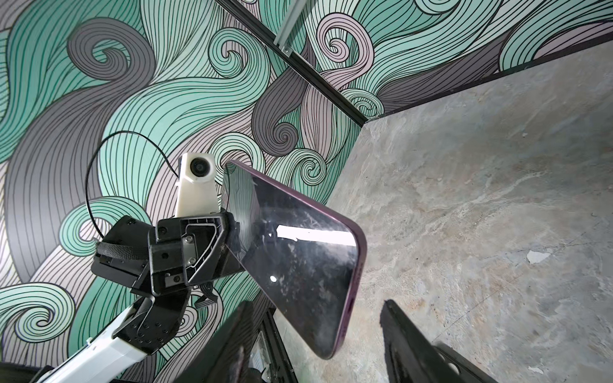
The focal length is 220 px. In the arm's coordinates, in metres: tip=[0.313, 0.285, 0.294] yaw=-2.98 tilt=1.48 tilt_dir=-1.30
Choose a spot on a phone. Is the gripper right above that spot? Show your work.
Phone: pixel (298, 246)
Going straight down, the gripper lands at: (326, 317)
Offset right in the picture ≈ 0.002 m
Offset up in the picture ≈ 0.026 m
Picture right, in the arm's axes = (cos(yaw), sin(yaw)) = (cos(-2.98), sin(-2.98)) = (-0.987, -0.161)
Picture up, in the arm's axes = (-sin(yaw), cos(yaw)) = (0.161, -0.987)
Move = offset right × picture right + offset up × picture up = 0.002 × (-0.987, -0.161) + 0.026 × (0.161, -0.987) = (0.002, -0.026) m
Goal = tip + move = (0.313, 0.285) + (0.002, -0.026) = (0.315, 0.259) m
Length of the move = √(0.002² + (-0.026)²) = 0.026 m
Lined up (within 0.02 m)? 0.026 ≥ 0.02, so no
